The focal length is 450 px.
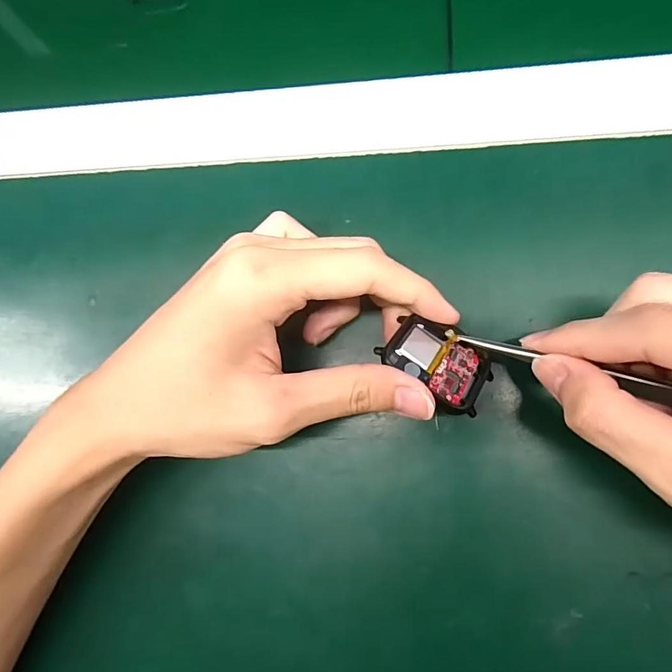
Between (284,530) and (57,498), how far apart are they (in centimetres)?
9.6

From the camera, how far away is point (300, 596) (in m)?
0.214

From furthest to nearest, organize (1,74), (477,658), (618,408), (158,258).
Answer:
1. (1,74)
2. (158,258)
3. (477,658)
4. (618,408)

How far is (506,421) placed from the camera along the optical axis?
21.4 cm

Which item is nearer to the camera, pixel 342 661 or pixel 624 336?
pixel 624 336

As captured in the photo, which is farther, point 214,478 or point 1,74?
point 1,74

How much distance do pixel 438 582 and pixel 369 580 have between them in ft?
0.106

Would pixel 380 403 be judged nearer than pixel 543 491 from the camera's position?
Yes

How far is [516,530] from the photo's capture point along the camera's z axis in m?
0.205

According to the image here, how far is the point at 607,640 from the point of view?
0.186 metres

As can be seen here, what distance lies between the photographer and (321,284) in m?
0.171

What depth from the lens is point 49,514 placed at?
0.618 ft

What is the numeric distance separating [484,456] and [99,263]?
232mm

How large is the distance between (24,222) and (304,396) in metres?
0.214

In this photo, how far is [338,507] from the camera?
214 millimetres

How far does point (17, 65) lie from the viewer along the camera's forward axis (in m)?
0.790

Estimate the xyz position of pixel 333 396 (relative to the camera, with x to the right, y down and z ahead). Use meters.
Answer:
(-0.001, 0.024, 0.175)

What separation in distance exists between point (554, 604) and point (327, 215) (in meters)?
0.214

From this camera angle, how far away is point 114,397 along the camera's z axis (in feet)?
0.596

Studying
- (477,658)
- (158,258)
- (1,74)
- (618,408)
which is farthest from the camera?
(1,74)

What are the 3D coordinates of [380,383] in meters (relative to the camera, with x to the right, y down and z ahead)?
(0.018, 0.019, 0.176)

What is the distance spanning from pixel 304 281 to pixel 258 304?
0.74 inches

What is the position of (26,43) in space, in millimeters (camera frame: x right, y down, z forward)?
(-509, -484, 799)
